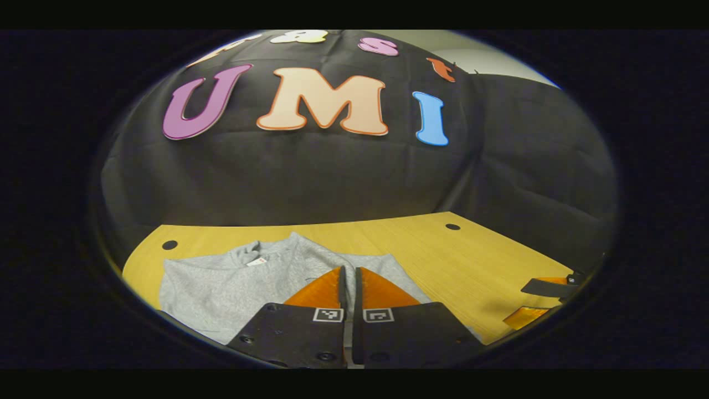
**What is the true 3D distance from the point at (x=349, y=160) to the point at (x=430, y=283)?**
15.7 in

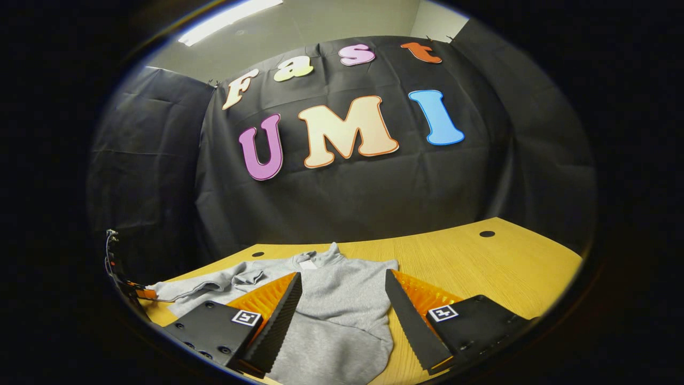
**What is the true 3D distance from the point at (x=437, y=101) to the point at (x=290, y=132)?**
27.1 in

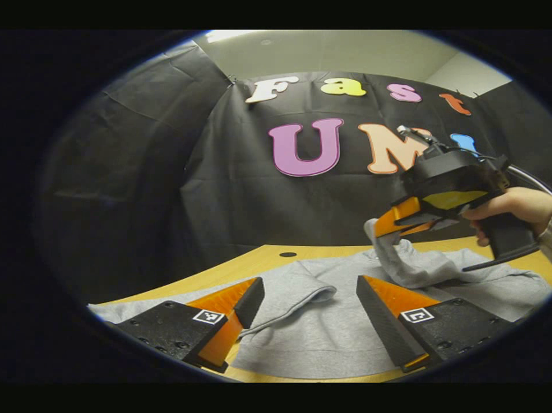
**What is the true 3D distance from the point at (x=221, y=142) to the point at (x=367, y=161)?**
25.8 in

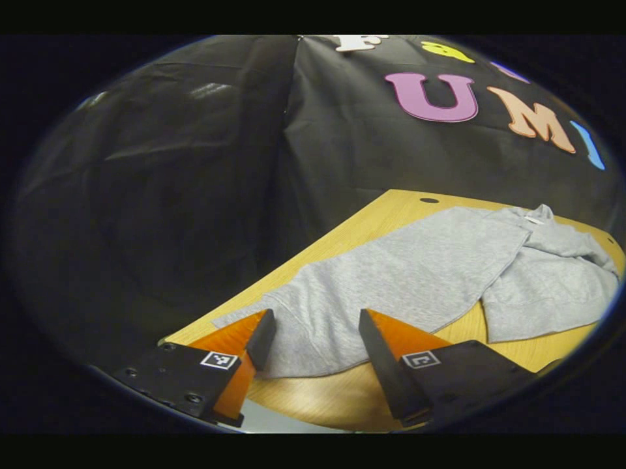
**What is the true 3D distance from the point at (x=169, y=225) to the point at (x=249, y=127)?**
14.5 in

